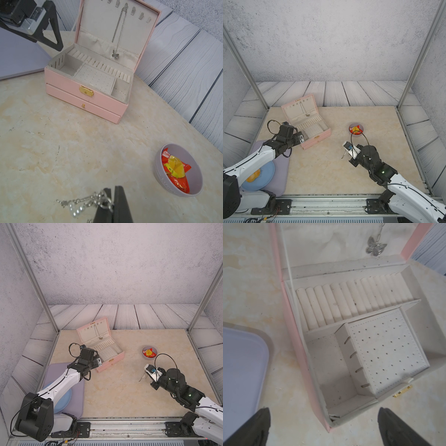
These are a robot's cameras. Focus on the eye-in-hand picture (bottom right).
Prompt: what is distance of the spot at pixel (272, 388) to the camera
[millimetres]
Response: Its depth is about 179 millimetres.

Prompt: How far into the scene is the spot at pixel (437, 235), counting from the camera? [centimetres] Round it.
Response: Looks like 35 centimetres.

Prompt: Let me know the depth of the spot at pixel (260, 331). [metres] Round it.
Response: Roughly 0.19 metres from the viewpoint.

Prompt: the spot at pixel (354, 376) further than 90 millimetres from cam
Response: Yes.

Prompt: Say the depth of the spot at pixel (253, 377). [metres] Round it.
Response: Looks like 0.17 metres.

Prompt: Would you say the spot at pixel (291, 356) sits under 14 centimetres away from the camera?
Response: No.

